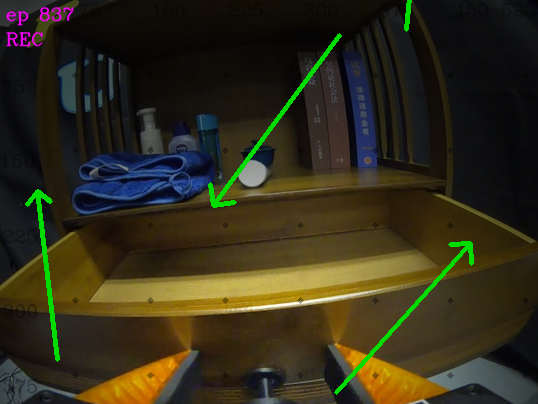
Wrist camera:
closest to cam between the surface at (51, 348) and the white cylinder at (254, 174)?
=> The surface at (51, 348)
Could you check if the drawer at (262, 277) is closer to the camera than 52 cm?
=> Yes
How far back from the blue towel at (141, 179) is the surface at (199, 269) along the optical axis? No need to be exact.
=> Around 5 cm
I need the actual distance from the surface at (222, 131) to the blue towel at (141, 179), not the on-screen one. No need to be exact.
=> Around 35 cm
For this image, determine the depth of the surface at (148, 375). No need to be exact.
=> Around 9 cm
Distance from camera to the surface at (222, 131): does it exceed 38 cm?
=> Yes
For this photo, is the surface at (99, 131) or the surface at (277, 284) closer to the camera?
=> The surface at (277, 284)
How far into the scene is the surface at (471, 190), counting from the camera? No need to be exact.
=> Around 76 cm
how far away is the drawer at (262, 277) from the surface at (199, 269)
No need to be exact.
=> Around 10 cm
